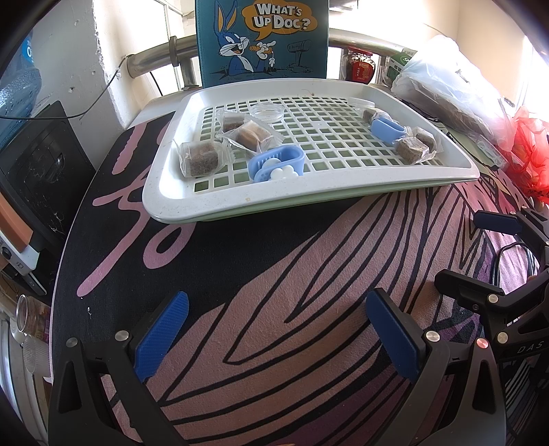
Between the surface at (348, 356) and the surface at (398, 344), the one more in the foreground is the surface at (398, 344).
Between the surface at (180, 172) and the surface at (401, 386), the one more in the foreground is the surface at (401, 386).
Between the surface at (350, 320) and the surface at (283, 176), the one more in the foreground is the surface at (350, 320).
